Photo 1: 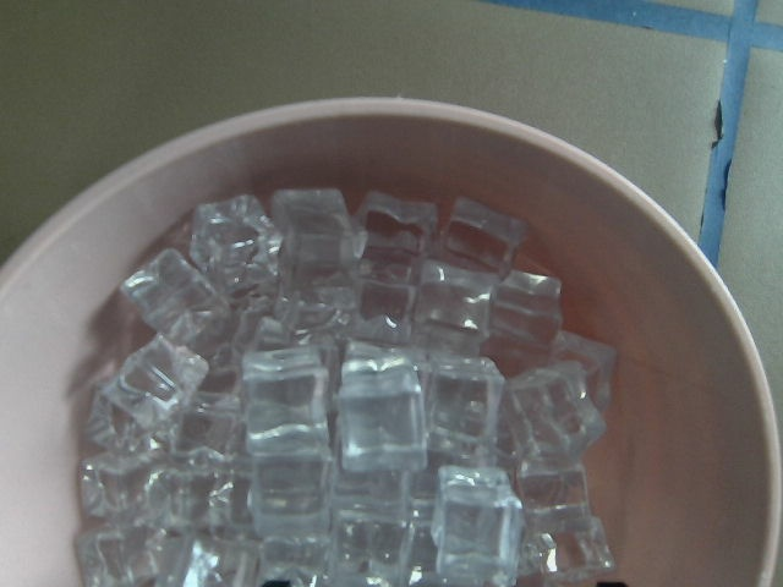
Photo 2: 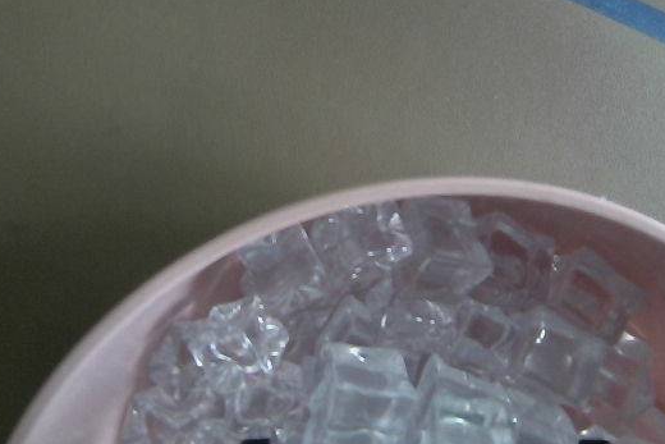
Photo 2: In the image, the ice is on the right.
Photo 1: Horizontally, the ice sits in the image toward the left.
